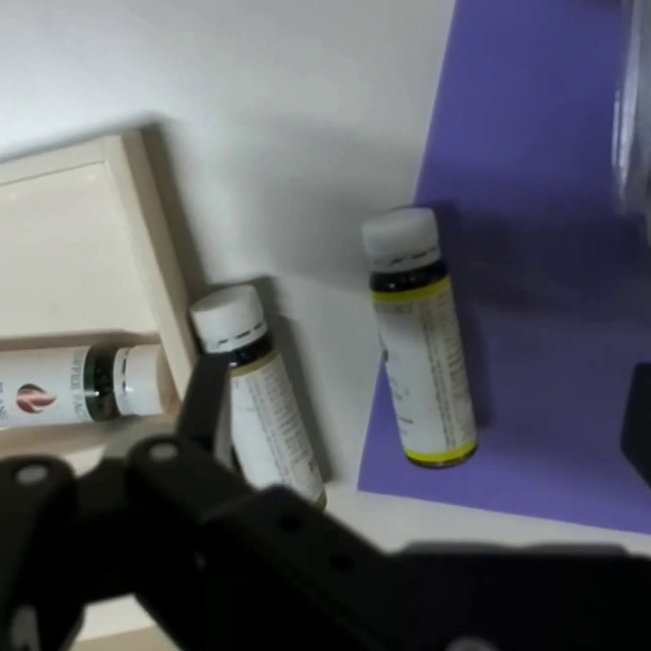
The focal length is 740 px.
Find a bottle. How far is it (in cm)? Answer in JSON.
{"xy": [414, 304], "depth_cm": 21.4}
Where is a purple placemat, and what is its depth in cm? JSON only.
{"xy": [560, 296], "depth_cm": 23.5}
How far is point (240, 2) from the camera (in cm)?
21.3
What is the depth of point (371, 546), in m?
0.089
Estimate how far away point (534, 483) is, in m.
0.255
